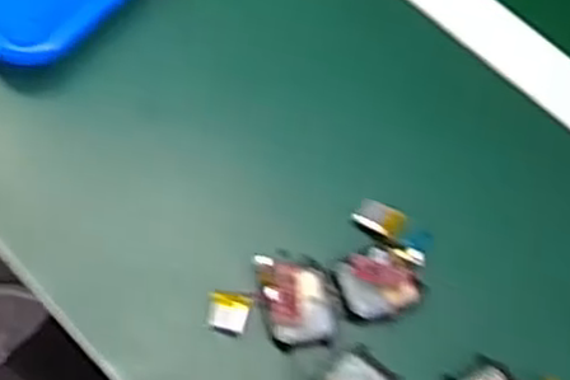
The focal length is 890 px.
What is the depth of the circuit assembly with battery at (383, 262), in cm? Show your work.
Edge pixels: (373, 200), (373, 323)
True size ≈ 6.9 cm
Size in pixels = 323 - 200 = 123 px
Distance = focal length * true size / size in pixels = 890 * 6.9 / 123 = 49.9 cm
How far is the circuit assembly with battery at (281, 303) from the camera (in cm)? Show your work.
Edge pixels: (210, 302), (339, 302)
True size ≈ 7.1 cm
Size in pixels = 339 - 210 = 129 px
Distance = focal length * true size / size in pixels = 890 * 7.1 / 129 = 49.0 cm
